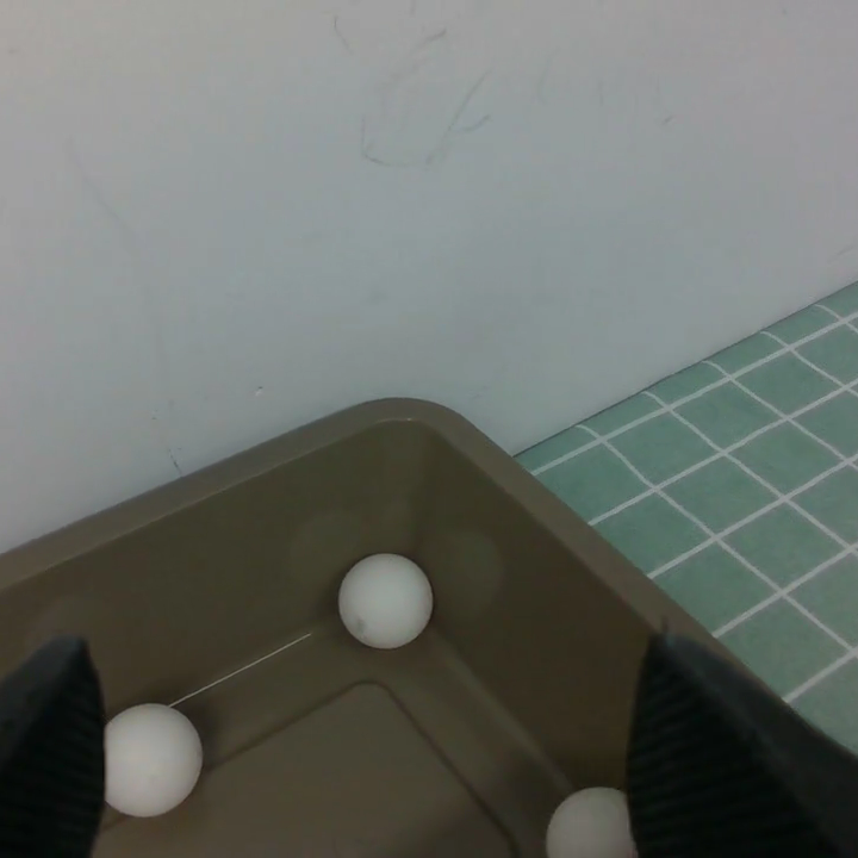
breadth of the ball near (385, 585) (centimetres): 4.0
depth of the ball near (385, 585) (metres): 0.455
